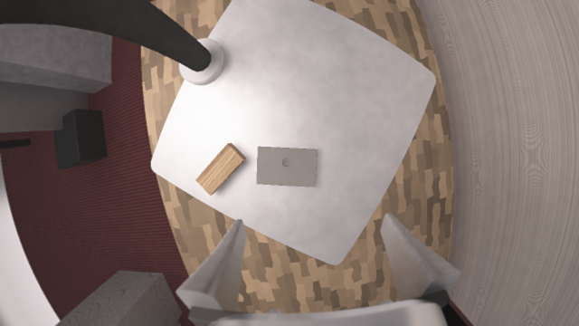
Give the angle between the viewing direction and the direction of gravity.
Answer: approximately 7°
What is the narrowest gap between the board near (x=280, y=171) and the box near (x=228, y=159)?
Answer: approximately 0.02 meters
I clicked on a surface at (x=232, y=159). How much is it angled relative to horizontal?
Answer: approximately 0°
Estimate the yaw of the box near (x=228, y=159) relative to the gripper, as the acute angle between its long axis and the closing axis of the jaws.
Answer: approximately 43°
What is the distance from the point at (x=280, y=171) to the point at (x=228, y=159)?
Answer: approximately 0.09 meters
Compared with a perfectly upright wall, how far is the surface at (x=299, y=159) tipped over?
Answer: approximately 90°
